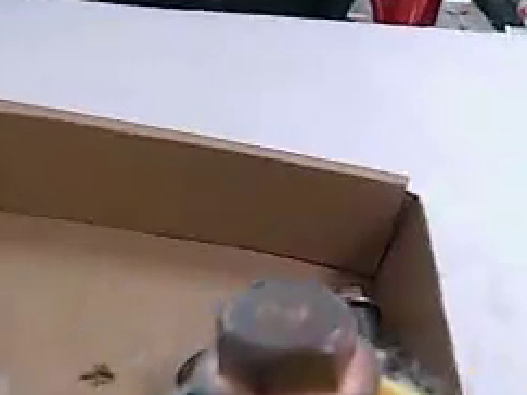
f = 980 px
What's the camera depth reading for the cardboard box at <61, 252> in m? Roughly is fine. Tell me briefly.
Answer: I'd say 0.35 m.
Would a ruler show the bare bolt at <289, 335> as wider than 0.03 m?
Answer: No
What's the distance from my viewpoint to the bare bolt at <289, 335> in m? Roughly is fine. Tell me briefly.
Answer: Around 0.11 m.
